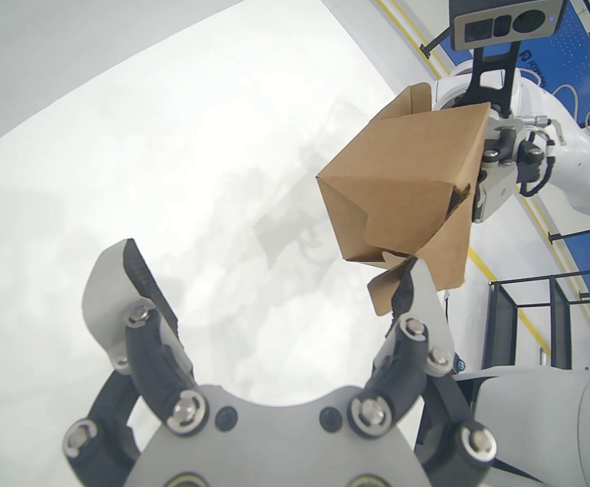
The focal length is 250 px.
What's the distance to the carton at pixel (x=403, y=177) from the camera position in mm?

Depth: 127 millimeters.

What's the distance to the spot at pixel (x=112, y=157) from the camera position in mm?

Depth: 207 millimeters.

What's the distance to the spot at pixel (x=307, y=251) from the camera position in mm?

Depth: 311 millimeters.

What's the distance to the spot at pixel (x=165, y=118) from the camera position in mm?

Depth: 243 millimeters.

